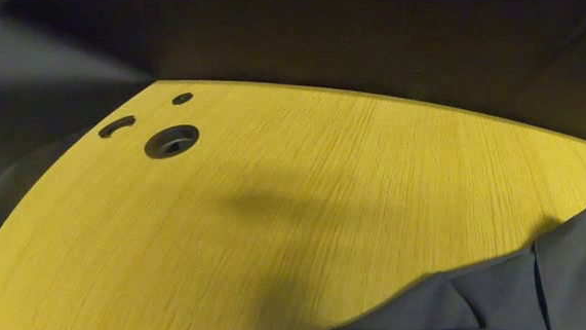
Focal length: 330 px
Q: How far does the table near (166, 269) sit from the spot at pixel (166, 241)?
Options: 0.040 meters | 0.024 meters | 0.112 meters | 0.067 meters
A: 0.024 meters
Q: I need to know which of the table near (166, 269) and the spot at pixel (276, 85) is farther from the camera.
Options: the spot at pixel (276, 85) | the table near (166, 269)
A: the spot at pixel (276, 85)
Q: What distance separates the spot at pixel (580, 230) from the camera?
Options: 0.078 meters | 0.307 meters | 0.154 meters
A: 0.154 meters
Q: Estimate the camera's range to the spot at pixel (343, 36).
Options: 0.182 meters | 0.281 meters
A: 0.281 meters
Q: which is deeper the spot at pixel (271, 124) or the spot at pixel (166, 241)
Options: the spot at pixel (166, 241) | the spot at pixel (271, 124)
A: the spot at pixel (271, 124)
Q: How far off is the spot at pixel (330, 221) from whoever took this picture?
Options: 0.098 meters | 0.048 meters | 0.202 meters
A: 0.202 meters
Q: dist the spot at pixel (276, 85) to the spot at pixel (330, 221)?
Options: 0.102 meters | 0.049 meters | 0.211 meters | 0.438 meters
A: 0.211 meters
Q: What's the camera's distance to the spot at pixel (584, 183)?
Options: 0.115 meters | 0.208 meters
A: 0.208 meters
